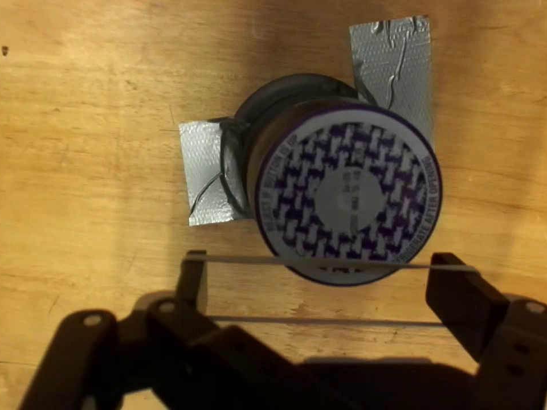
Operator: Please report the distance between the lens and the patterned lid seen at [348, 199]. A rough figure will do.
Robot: About 16 centimeters
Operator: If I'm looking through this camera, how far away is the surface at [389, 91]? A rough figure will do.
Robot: About 27 centimeters
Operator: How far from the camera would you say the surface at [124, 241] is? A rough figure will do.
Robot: About 29 centimeters
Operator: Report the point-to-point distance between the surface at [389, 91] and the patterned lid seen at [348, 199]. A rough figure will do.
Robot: About 14 centimeters
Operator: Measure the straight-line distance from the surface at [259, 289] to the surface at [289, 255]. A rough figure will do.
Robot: About 15 centimeters
